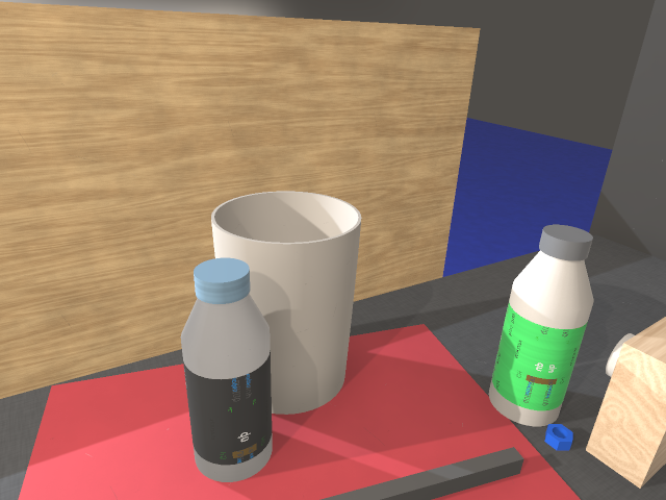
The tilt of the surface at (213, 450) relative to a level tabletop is 90 deg.
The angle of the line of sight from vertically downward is 65 deg.
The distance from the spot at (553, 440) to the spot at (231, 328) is 236 millimeters.
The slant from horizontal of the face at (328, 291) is 88 deg.
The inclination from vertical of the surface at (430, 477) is 90 deg.
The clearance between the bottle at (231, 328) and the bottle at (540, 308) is 170 millimeters.
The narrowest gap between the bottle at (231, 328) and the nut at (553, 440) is 190 millimeters.
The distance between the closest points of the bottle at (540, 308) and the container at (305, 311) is 110 millimeters.
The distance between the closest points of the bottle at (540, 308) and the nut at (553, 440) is 5 millimeters.
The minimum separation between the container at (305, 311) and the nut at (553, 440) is 150 millimeters.
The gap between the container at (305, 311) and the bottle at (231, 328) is 9 millimeters.
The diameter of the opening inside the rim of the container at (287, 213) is 99 millimeters.
